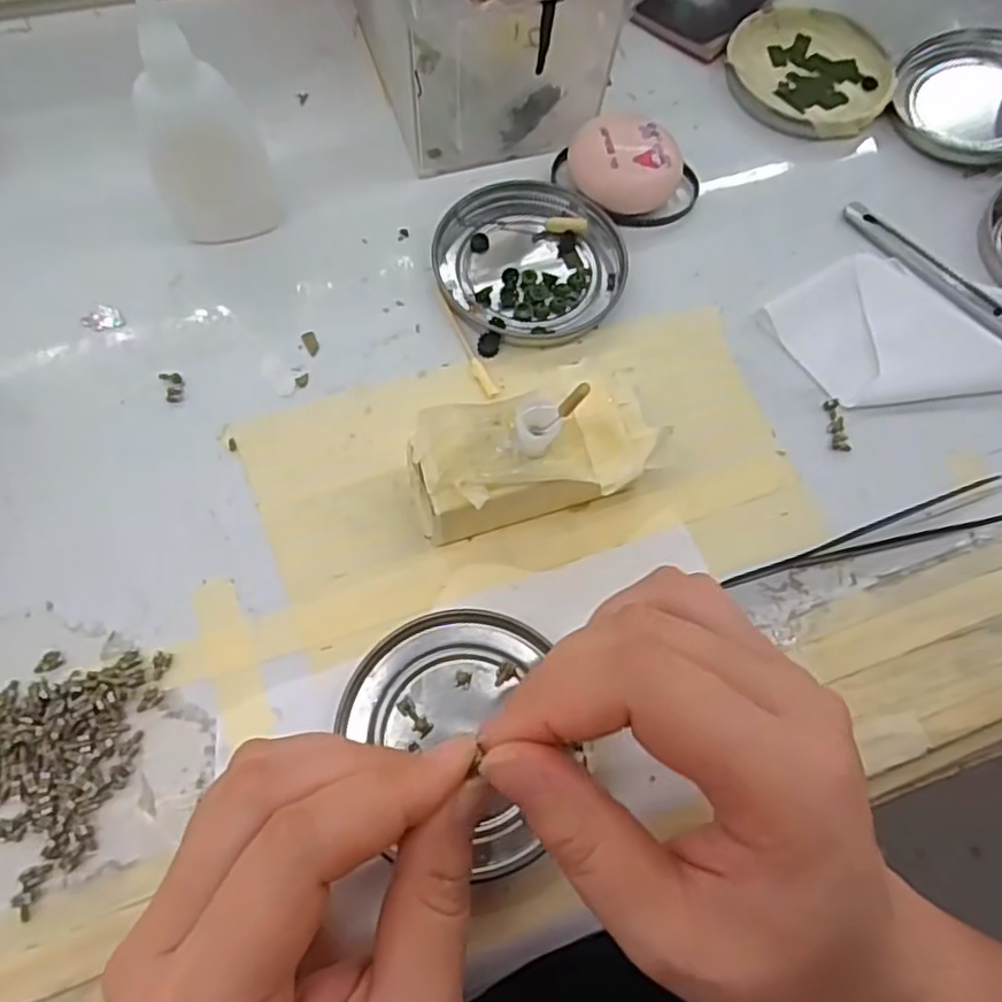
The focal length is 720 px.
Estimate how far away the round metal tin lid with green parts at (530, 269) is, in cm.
30.4
